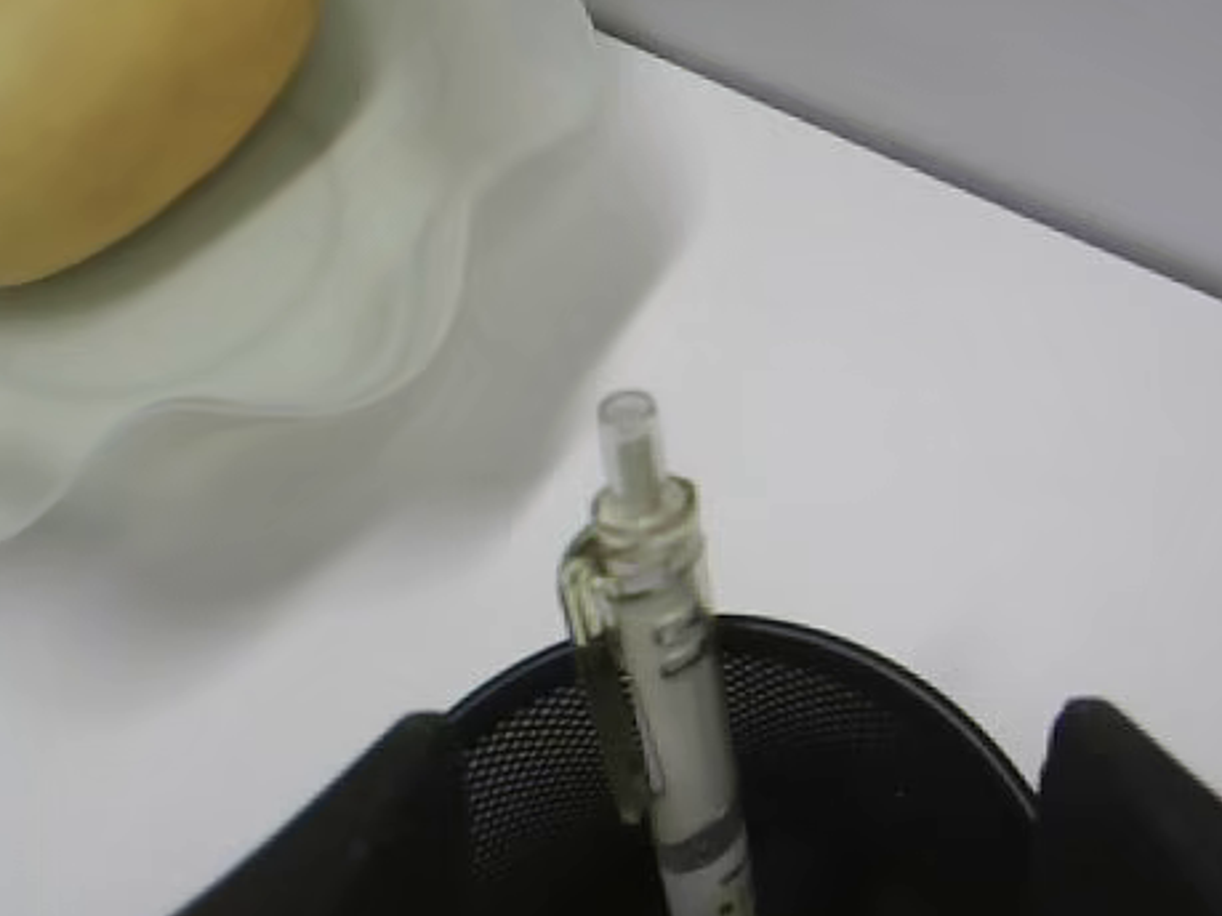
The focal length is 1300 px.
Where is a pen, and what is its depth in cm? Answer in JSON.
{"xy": [634, 576], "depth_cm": 12.1}
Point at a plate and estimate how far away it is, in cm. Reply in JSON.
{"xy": [296, 283], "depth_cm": 28.7}
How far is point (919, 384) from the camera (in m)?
0.27
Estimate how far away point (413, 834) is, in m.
0.10
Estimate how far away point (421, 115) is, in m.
0.30
